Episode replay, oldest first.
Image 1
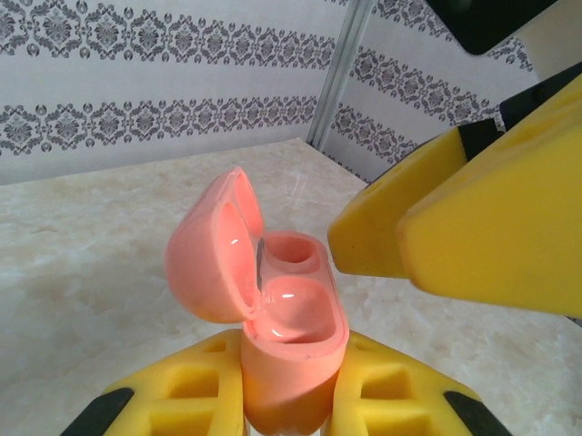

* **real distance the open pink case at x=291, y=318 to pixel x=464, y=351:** 0.47 meters
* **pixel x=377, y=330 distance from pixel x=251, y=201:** 0.40 meters
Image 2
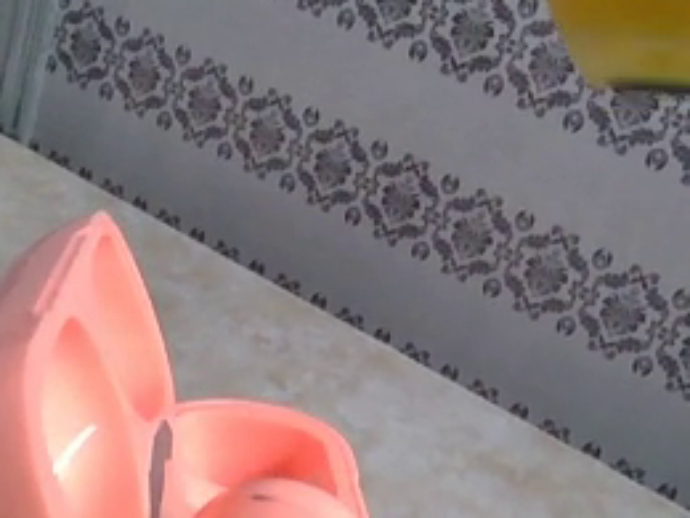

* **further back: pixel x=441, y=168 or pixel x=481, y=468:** pixel x=441, y=168
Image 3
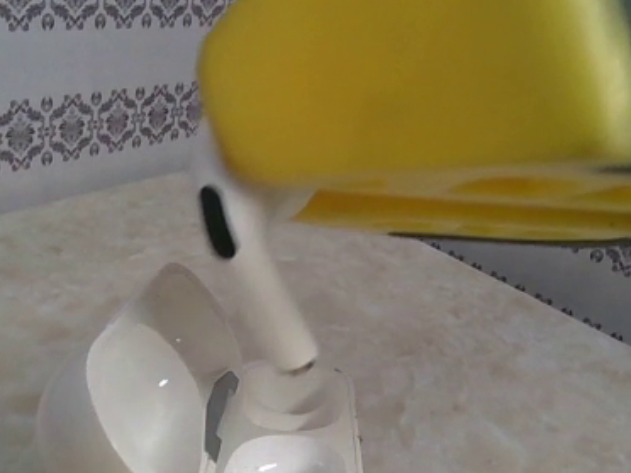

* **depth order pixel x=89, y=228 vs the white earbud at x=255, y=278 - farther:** pixel x=89, y=228
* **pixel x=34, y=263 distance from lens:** 0.57 meters
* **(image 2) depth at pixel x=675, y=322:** 0.74 meters
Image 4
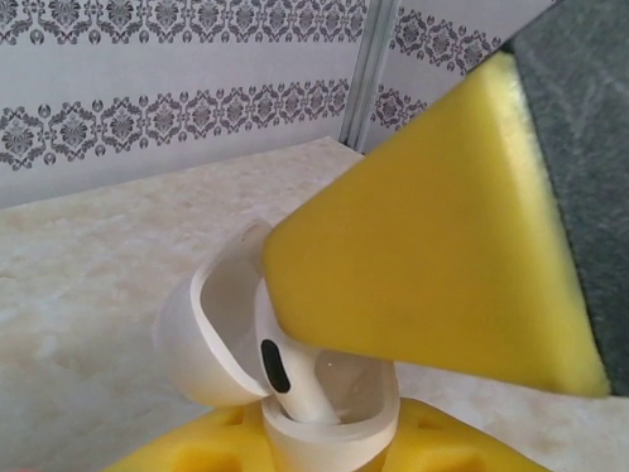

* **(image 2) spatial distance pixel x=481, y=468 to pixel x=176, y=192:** 0.37 meters
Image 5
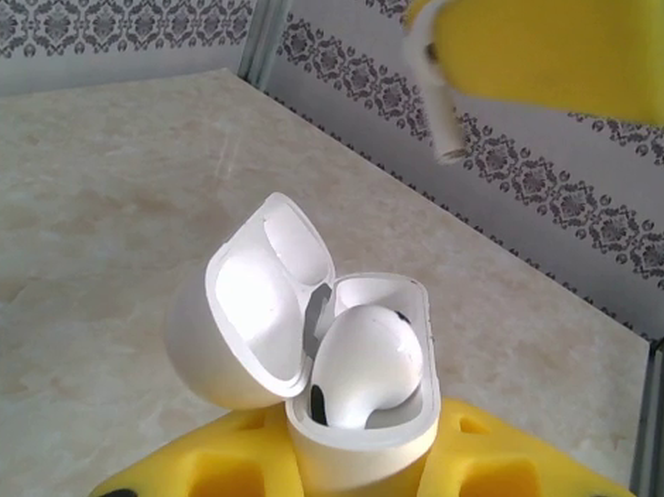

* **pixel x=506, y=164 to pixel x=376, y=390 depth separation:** 0.67 meters
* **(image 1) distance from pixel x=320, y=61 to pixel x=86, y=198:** 0.57 meters
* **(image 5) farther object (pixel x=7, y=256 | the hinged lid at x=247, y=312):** pixel x=7, y=256
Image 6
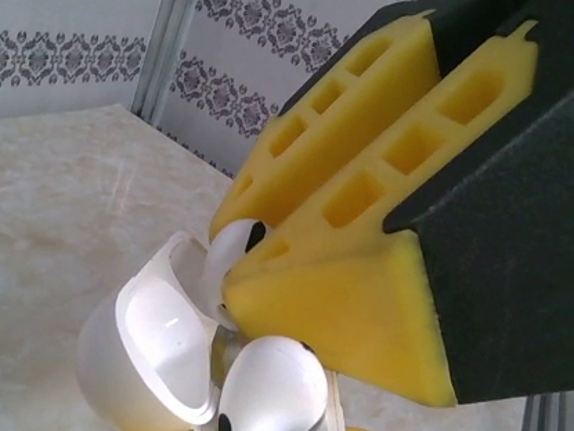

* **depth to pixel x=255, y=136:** 0.85 meters
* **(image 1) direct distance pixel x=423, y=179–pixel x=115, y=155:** 0.59 meters
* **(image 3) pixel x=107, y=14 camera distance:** 0.67 meters
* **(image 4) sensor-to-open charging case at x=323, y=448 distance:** 0.07 meters
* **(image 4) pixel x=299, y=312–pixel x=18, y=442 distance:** 0.35 meters
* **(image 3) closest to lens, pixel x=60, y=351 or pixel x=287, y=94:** pixel x=287, y=94
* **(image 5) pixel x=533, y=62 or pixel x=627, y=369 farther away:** pixel x=627, y=369
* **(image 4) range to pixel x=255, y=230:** 0.10 meters
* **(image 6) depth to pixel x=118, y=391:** 0.07 meters
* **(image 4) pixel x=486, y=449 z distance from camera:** 0.07 meters
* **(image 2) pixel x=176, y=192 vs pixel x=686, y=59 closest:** pixel x=686, y=59
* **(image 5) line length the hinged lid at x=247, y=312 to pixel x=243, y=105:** 0.74 meters
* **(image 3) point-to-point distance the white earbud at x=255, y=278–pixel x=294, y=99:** 0.02 meters
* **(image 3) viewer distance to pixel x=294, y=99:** 0.06 meters
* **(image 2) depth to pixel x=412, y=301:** 0.81 meters
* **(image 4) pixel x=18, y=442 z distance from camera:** 0.33 meters
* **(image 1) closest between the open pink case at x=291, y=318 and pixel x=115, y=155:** the open pink case at x=291, y=318
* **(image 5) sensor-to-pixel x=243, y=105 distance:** 0.78 meters
